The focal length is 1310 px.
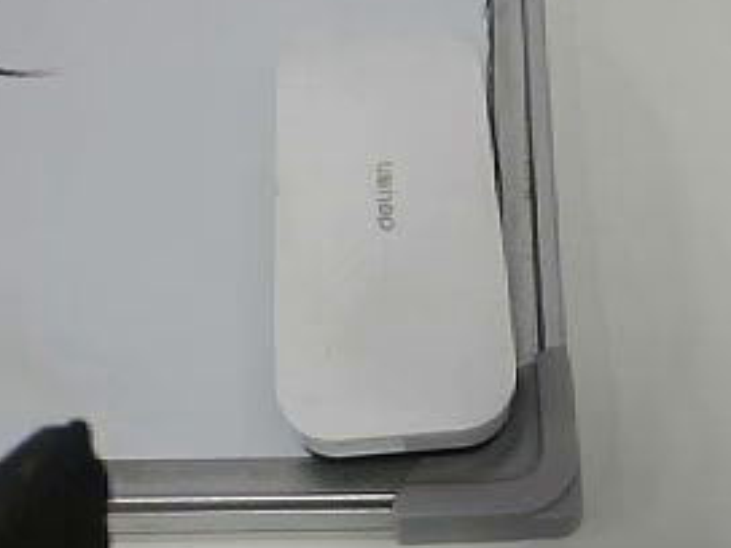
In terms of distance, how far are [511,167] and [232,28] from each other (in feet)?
0.365

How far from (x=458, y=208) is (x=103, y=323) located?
0.105 m

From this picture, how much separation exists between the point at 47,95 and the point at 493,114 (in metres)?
0.142

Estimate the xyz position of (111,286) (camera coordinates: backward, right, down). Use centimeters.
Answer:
(-38.3, -7.2, 0.3)

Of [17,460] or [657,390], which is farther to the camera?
[657,390]

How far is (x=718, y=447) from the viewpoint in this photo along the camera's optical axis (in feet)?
1.131

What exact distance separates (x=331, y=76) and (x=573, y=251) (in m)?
0.096

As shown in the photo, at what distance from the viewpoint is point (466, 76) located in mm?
406

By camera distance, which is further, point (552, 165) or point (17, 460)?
point (552, 165)

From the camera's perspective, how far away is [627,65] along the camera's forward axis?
0.422m

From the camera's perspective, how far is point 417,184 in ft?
1.265

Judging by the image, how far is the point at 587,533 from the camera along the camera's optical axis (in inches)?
13.19

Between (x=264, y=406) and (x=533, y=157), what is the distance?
111mm

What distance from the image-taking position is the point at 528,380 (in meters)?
0.348

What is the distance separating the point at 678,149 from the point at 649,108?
0.018 metres

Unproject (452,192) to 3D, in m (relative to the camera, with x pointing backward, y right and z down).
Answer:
(-0.381, 0.025, -0.024)

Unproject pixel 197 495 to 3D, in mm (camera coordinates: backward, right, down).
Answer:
(-341, -42, 56)

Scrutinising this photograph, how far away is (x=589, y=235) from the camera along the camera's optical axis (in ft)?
1.265

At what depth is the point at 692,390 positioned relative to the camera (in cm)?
35.5

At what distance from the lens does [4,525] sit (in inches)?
3.93

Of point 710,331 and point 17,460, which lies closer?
point 17,460
